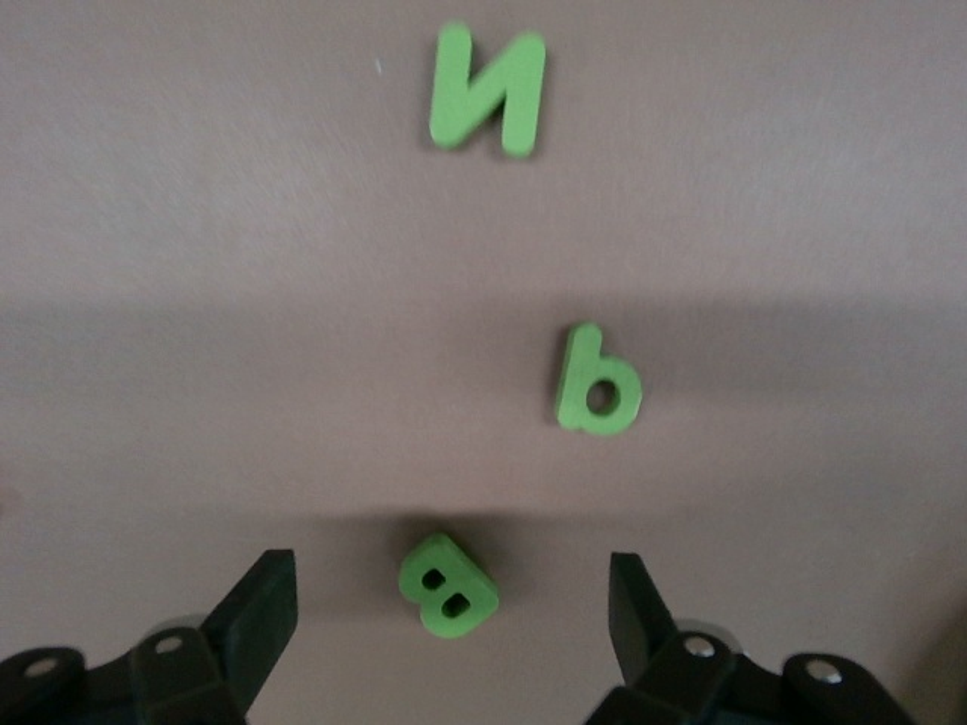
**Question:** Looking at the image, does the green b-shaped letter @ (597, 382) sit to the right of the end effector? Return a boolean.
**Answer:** true

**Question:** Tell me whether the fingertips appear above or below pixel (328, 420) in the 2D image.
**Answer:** The fingertips appear below pixel (328, 420) in the 2D image.

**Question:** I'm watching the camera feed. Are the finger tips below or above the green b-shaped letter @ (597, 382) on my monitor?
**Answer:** The finger tips appear below the green b-shaped letter @ (597, 382) in the photo.

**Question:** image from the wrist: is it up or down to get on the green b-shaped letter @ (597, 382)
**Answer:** Up in the wrist-cam view.

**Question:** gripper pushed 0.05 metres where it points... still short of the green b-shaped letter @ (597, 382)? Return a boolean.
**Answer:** false

